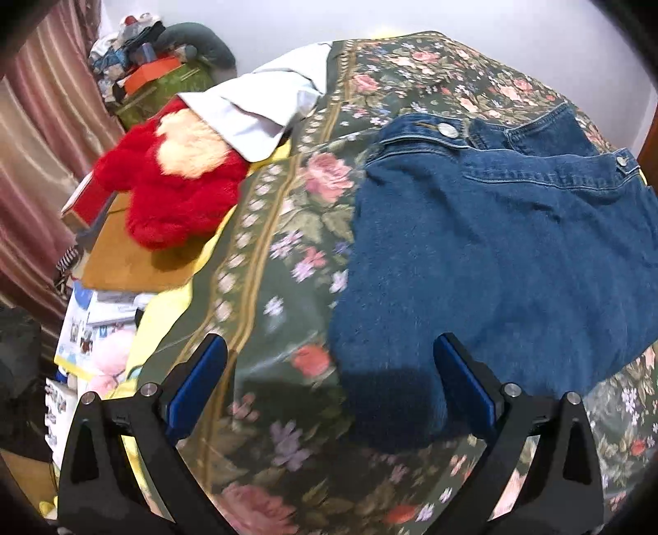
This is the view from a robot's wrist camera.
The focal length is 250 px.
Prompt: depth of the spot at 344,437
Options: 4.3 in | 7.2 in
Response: 4.3 in

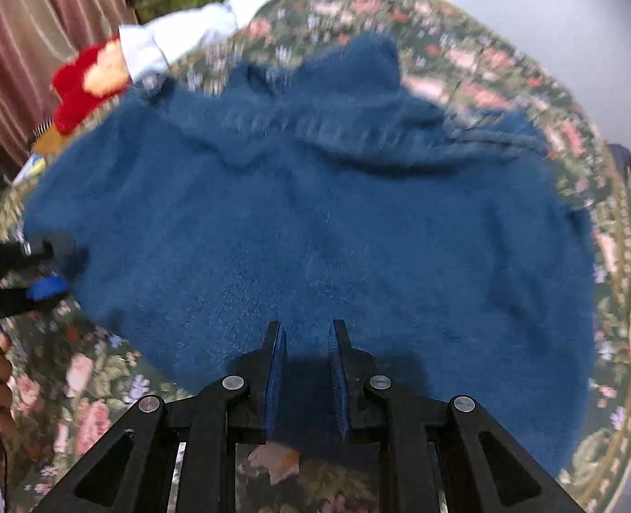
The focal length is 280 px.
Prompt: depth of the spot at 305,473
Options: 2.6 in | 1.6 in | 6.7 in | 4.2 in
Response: 4.2 in

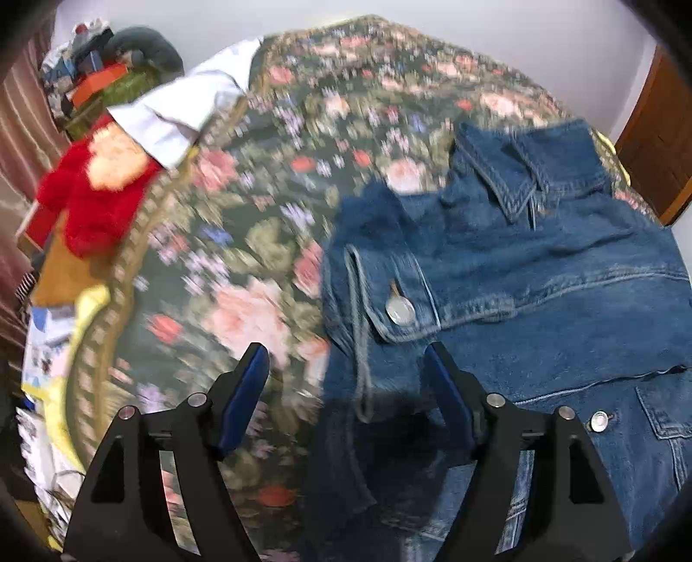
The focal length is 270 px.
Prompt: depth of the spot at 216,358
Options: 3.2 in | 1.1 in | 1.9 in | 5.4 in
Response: 5.4 in

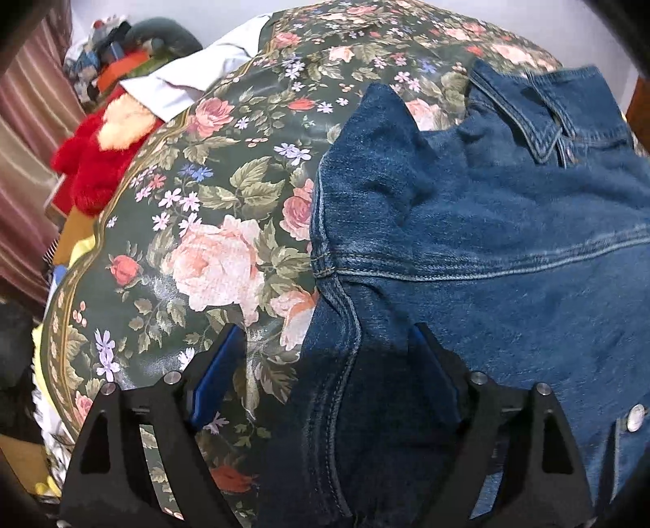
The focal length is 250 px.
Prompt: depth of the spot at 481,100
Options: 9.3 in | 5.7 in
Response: 5.7 in

